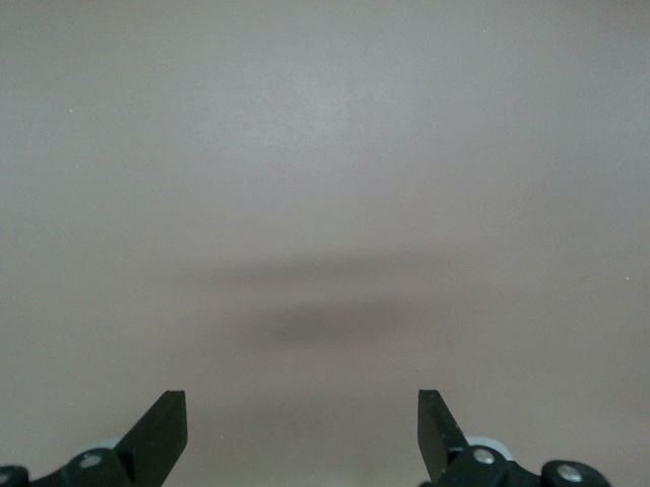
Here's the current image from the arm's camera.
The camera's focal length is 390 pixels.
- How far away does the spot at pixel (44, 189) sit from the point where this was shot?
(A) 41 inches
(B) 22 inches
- B
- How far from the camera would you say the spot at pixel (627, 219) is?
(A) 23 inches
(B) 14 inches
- A
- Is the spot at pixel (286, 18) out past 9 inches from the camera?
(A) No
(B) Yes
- B
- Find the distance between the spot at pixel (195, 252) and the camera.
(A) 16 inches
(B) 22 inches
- B
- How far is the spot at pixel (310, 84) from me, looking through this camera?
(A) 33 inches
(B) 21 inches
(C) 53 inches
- B
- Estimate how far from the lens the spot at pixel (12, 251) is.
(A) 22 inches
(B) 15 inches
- A
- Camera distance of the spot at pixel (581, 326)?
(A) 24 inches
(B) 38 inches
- A
